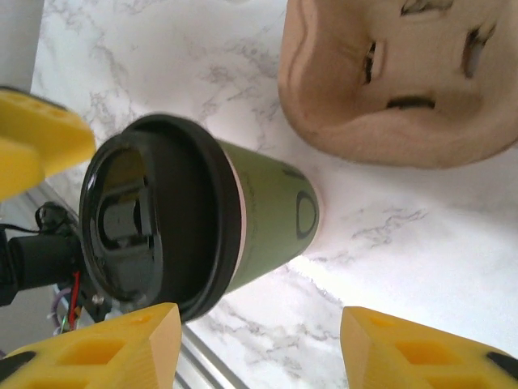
After a left-right flip of the image, is the brown pulp cup carrier at pixel <400, 83> to the right or left of the black lid at pixel <160, 208>?
Left
Would shifting the black lid at pixel <160, 208> to the right, in the camera's view, reduce its clearance from the brown pulp cup carrier at pixel <400, 83>?
Yes
In image coordinates where y increases downward, which object has the smaller y value: the brown pulp cup carrier at pixel <400, 83> or the black lid at pixel <160, 208>?
The brown pulp cup carrier
